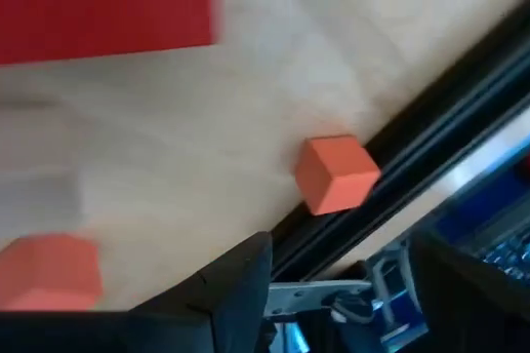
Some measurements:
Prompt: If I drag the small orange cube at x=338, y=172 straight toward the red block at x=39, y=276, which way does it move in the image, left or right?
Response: Left

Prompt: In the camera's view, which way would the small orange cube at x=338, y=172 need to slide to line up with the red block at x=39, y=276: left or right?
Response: Left

